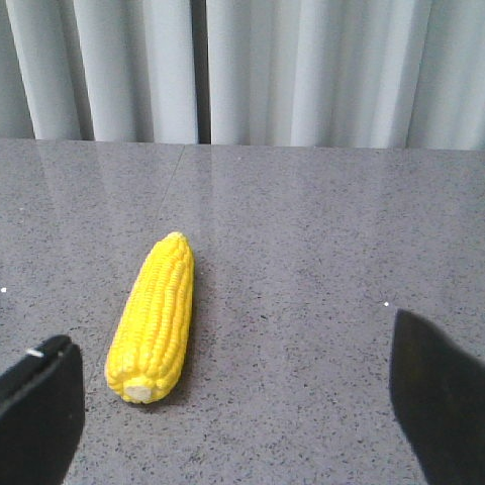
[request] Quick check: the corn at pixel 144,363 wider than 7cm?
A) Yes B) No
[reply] B
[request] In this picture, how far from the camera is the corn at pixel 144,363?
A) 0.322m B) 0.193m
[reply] A
